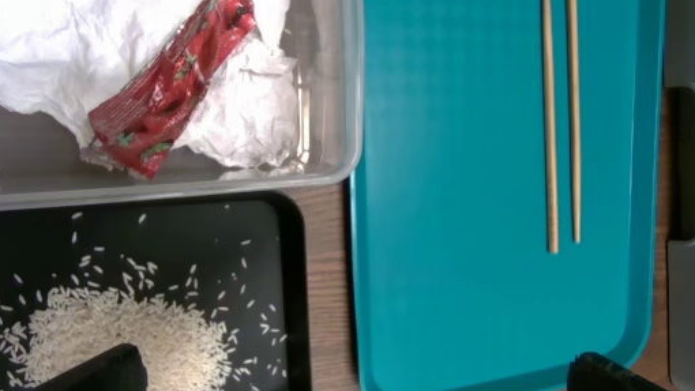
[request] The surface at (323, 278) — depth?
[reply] 33.9 cm
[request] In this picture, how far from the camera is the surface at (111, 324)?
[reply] 29.3 cm
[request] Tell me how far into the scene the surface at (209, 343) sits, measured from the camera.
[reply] 31.3 cm
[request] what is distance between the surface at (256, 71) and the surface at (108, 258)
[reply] 15.7 cm
